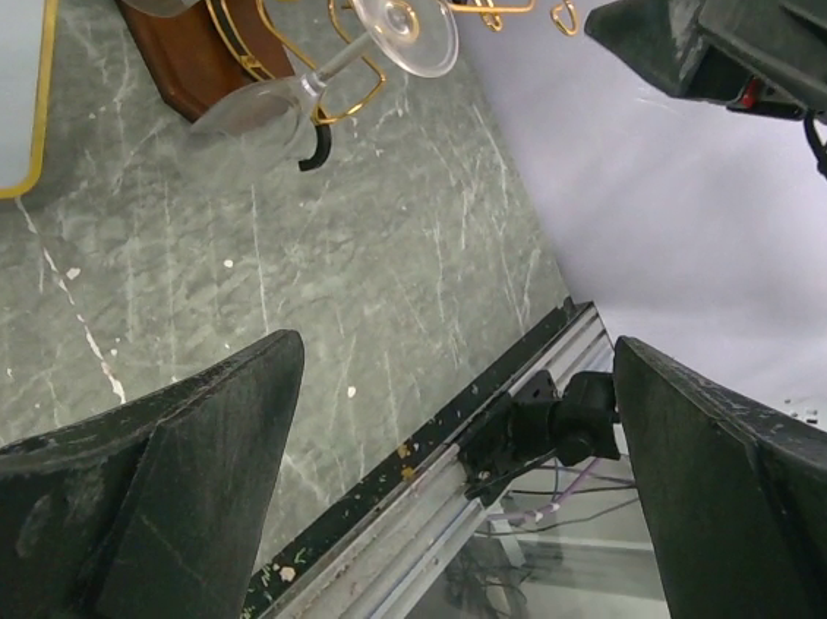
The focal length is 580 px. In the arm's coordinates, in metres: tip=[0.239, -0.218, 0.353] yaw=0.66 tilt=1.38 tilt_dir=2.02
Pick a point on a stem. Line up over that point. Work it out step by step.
Stem: at (331, 69)
Where the gripper would land: (73, 444)
Error right in the image ≈ 0.022 m
Error up in the image ≈ 0.185 m
Image right, in the arm's axes = (cos(yaw), sin(yaw)) = (cos(0.66), sin(0.66)) = (0.790, 0.613)
Image up, in the arm's axes = (-sin(yaw), cos(yaw)) = (-0.613, 0.790)
Move = error right × image right + error up × image up = 0.022 × (0.790, 0.613) + 0.185 × (-0.613, 0.790) = (-0.096, 0.160) m
Goal = tip + move = (0.239, -0.218) + (-0.096, 0.160) = (0.143, -0.058) m
Length of the move = √((-0.096)² + 0.160²) = 0.187 m
Lined up to begin with (within 0.02 m)? 0.187 ≥ 0.02, so no
